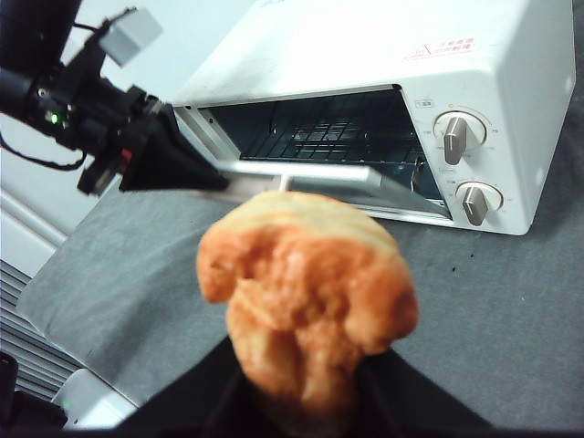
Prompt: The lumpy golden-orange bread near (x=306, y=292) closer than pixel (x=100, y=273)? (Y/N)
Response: Y

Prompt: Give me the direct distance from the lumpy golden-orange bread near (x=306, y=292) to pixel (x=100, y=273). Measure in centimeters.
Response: In the real scene, the lumpy golden-orange bread near (x=306, y=292) and pixel (x=100, y=273) are separated by 70.9 centimeters, point to point.

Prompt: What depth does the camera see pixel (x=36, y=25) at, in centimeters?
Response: The estimated depth of pixel (x=36, y=25) from the camera is 31.8 centimeters.

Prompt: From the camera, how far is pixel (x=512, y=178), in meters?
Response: The range from the camera to pixel (x=512, y=178) is 0.314 meters.

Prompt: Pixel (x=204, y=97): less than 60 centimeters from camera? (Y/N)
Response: Y

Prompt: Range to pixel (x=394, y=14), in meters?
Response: In this image, the depth of pixel (x=394, y=14) is roughly 0.347 meters.

